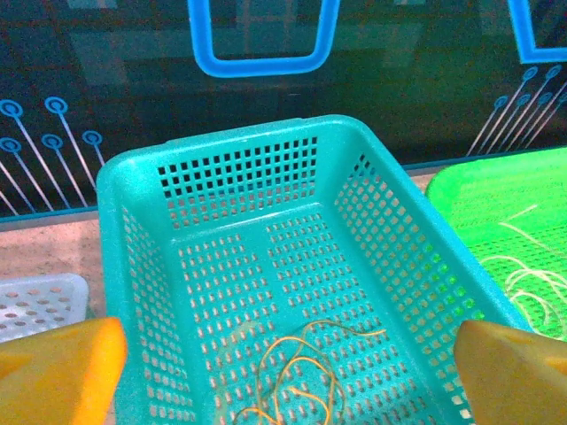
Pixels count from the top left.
Q1. gripper has to go right for the teal basket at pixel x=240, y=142?
[a] Yes
[b] No
A1. [b] No

Q2. What advance is still needed to bring the fingertips level with the teal basket?
[a] 516 mm
[b] 261 mm
[c] 132 mm
[d] 1021 mm
A2. [b] 261 mm

